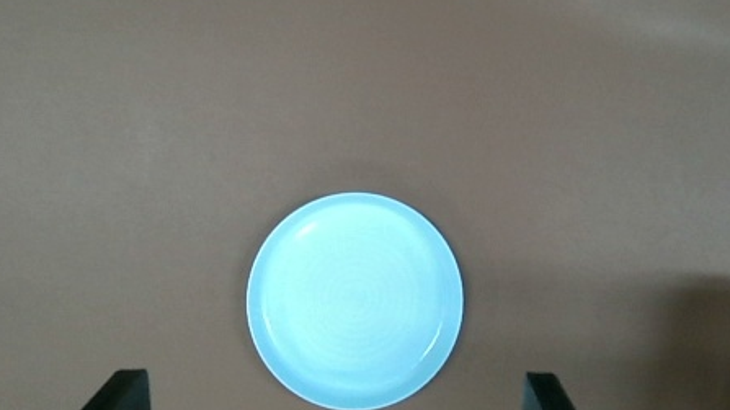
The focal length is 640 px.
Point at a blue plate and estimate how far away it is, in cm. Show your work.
Position in the image: (355, 285)
Endpoints: (247, 302), (461, 302)
Size in the image = 461 − 247 = 214 px
True size ≈ 18.4 cm
Distance = focal length × true size ÷ size in the image = 640 × 18.4 ÷ 214 = 55.0 cm
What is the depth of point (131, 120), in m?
0.567
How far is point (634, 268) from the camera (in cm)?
57.5
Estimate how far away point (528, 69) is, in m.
0.587
